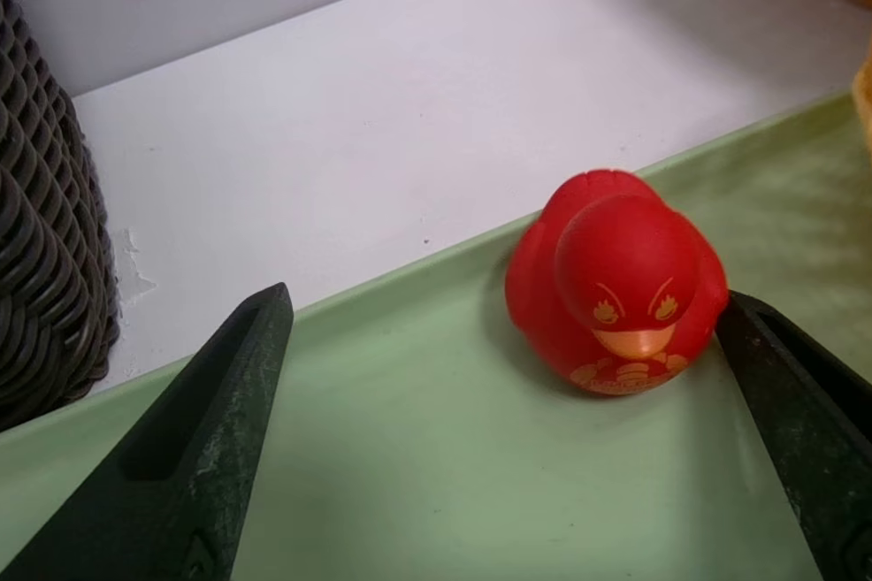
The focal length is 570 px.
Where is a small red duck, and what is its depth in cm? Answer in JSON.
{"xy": [617, 294], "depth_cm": 10.2}
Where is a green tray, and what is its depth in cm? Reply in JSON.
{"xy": [480, 498], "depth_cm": 12.1}
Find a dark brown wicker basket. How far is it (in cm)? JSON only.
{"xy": [4, 268], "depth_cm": 11.0}
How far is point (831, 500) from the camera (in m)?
0.084
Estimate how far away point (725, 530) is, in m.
0.110
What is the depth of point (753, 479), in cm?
11.5
